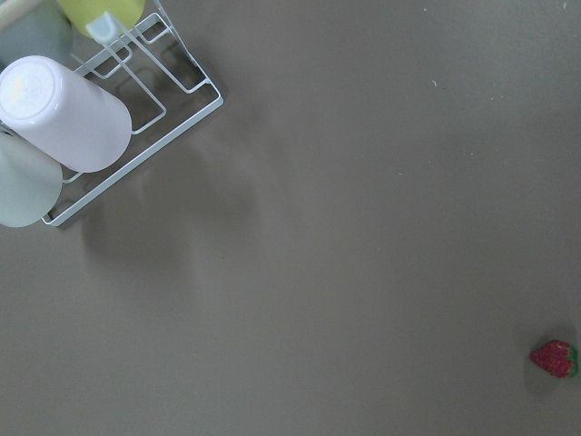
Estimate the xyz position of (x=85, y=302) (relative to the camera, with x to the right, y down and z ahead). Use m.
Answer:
(-0.209, 0.083, 0.430)

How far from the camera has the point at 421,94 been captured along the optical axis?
1.443 feet

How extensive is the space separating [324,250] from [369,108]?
6.15 inches

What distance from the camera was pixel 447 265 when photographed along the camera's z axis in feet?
1.34

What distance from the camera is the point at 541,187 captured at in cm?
41.4

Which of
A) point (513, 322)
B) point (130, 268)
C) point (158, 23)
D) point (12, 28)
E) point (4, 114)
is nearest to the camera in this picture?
point (4, 114)

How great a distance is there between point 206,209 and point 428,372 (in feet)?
0.88

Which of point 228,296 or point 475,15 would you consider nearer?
point 228,296

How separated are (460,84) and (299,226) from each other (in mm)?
224

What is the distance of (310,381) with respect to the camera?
400mm

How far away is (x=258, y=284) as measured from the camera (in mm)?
419

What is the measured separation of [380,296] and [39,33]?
0.38m

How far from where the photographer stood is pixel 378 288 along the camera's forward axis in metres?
0.41

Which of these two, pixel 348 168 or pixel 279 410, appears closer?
pixel 279 410

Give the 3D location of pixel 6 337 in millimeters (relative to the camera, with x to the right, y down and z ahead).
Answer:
(-291, 120, 430)

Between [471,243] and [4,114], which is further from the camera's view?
[471,243]

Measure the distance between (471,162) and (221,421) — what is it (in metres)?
0.35

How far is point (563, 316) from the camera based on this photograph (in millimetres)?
392

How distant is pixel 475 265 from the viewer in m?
0.41

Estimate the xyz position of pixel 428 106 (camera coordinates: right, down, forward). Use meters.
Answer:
(0.143, -0.118, 0.437)

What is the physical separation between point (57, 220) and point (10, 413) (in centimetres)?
19.7

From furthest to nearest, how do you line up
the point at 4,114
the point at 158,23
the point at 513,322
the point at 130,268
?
the point at 158,23 > the point at 130,268 > the point at 513,322 > the point at 4,114

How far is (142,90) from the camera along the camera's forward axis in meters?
0.46
